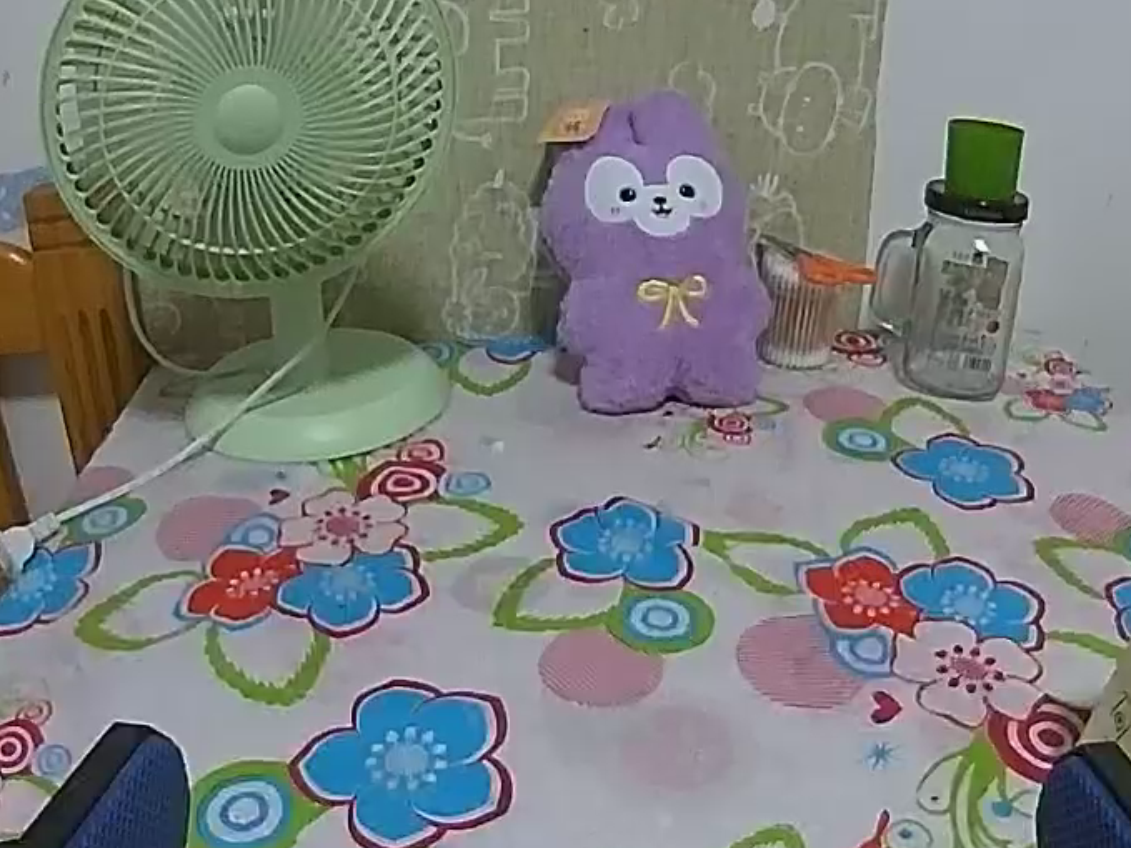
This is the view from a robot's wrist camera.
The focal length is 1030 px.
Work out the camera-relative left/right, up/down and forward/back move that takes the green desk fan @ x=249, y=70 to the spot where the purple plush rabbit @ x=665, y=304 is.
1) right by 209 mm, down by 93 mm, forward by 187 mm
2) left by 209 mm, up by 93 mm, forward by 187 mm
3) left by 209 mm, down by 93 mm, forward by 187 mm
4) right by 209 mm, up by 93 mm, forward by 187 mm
1
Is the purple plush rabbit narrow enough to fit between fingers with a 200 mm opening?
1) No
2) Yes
2
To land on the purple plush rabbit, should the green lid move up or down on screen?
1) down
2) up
1
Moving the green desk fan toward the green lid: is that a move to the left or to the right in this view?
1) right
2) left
1
